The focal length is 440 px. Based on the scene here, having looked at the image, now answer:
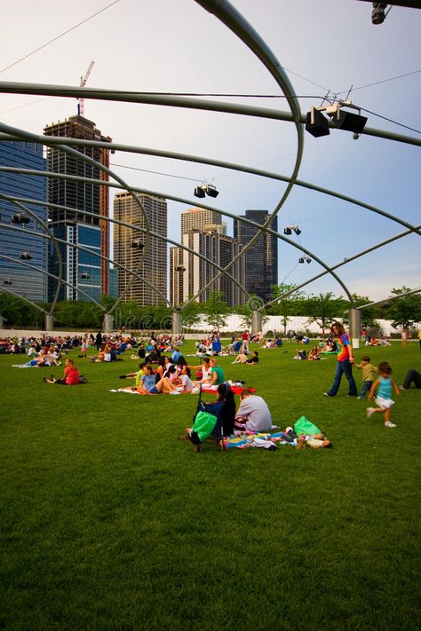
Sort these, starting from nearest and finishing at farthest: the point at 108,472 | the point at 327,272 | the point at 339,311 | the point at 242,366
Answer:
the point at 108,472 < the point at 242,366 < the point at 327,272 < the point at 339,311

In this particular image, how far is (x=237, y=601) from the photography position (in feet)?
11.1

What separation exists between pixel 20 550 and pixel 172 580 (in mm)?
1536

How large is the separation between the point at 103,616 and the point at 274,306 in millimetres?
77826

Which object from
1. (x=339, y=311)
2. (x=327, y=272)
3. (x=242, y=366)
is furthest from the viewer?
(x=339, y=311)

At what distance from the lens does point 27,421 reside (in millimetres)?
9719

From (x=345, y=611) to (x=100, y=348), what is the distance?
90.6 ft

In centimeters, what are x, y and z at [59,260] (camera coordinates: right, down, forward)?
(-1922, -703, 5569)

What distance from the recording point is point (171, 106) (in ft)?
39.4

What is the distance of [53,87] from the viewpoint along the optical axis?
33.1ft

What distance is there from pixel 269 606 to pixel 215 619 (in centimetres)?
44

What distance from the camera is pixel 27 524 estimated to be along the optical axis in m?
4.60

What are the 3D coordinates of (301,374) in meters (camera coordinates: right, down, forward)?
(4.00, 2.58, 19.19)

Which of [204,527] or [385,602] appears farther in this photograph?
[204,527]

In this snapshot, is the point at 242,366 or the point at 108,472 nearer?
the point at 108,472

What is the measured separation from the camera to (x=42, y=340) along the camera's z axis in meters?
37.5

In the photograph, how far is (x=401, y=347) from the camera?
4050 cm

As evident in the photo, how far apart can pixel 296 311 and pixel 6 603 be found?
7730cm

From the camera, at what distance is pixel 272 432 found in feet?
28.3

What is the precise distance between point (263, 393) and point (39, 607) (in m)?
10.8

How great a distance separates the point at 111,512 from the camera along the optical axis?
16.0 ft

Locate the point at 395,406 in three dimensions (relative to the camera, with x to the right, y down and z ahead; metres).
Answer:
(4.82, 2.38, 11.36)
